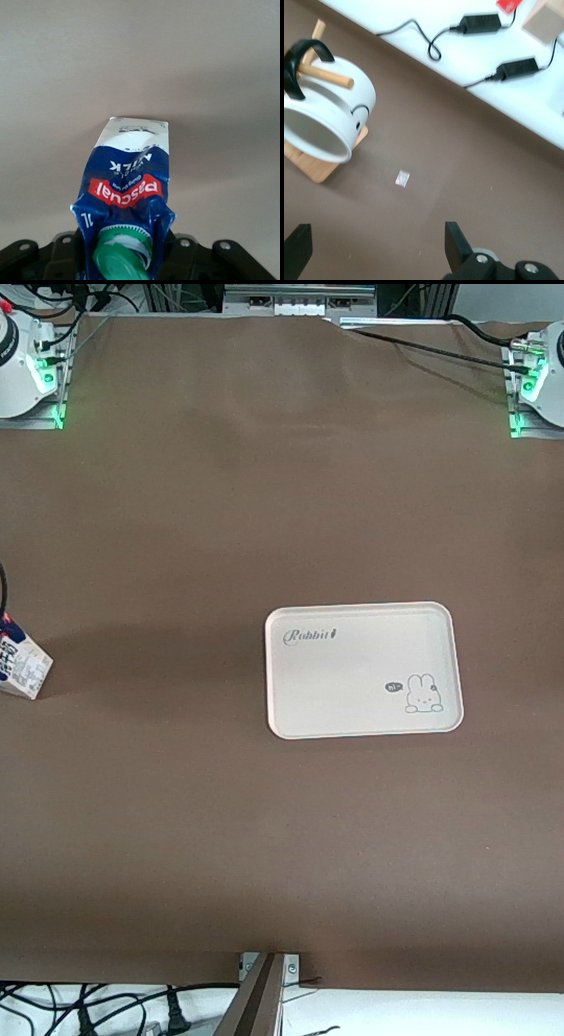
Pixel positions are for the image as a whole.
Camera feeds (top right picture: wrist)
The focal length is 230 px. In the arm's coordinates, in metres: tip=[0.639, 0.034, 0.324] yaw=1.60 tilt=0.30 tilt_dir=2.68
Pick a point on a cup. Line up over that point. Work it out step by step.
Cup: pixel (322, 117)
Where the gripper would land: (367, 198)
Error right in the picture ~ -0.048 m
Error up in the picture ~ 0.090 m
Picture right, in the arm's axes = (cos(yaw), sin(yaw)) = (cos(1.60), sin(1.60)) = (-0.029, 1.000)
Picture up, in the arm's axes = (-sin(yaw), cos(yaw)) = (-1.000, -0.029)
Move = error right * picture right + error up * picture up = -0.048 * (-0.029, 1.000) + 0.090 * (-1.000, -0.029) = (-0.089, -0.051) m
Target = tip + move = (0.639, 0.034) + (-0.089, -0.051) = (0.550, -0.017) m
Distance to move = sqrt((-0.089)**2 + (-0.051)**2) = 0.103 m
Already lined up (within 0.02 m)? 0.103 >= 0.02, so no
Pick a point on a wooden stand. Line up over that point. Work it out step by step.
Wooden stand: pixel (314, 166)
Where the gripper would land: (367, 198)
Error right in the picture ~ -0.112 m
Error up in the picture ~ 0.068 m
Picture right, in the arm's axes = (cos(yaw), sin(yaw)) = (cos(1.60), sin(1.60)) = (-0.029, 1.000)
Picture up, in the arm's axes = (-sin(yaw), cos(yaw)) = (-1.000, -0.029)
Move = error right * picture right + error up * picture up = -0.112 * (-0.029, 1.000) + 0.068 * (-1.000, -0.029) = (-0.065, -0.114) m
Target = tip + move = (0.639, 0.034) + (-0.065, -0.114) = (0.574, -0.080) m
Distance to move = sqrt((-0.065)**2 + (-0.114)**2) = 0.131 m
Already lined up (within 0.02 m)? 0.131 >= 0.02, so no
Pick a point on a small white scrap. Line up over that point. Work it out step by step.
Small white scrap: pixel (403, 178)
Where the gripper would land: (367, 198)
Error right in the picture ~ 0.080 m
Error up in the picture ~ 0.041 m
Picture right, in the arm's axes = (cos(yaw), sin(yaw)) = (cos(1.60), sin(1.60)) = (-0.029, 1.000)
Picture up, in the arm's axes = (-sin(yaw), cos(yaw)) = (-1.000, -0.029)
Move = error right * picture right + error up * picture up = 0.080 * (-0.029, 1.000) + 0.041 * (-1.000, -0.029) = (-0.043, 0.079) m
Target = tip + move = (0.639, 0.034) + (-0.043, 0.079) = (0.596, 0.113) m
Distance to move = sqrt((-0.043)**2 + 0.079**2) = 0.090 m
Already lined up (within 0.02 m)? 0.090 >= 0.02, so no
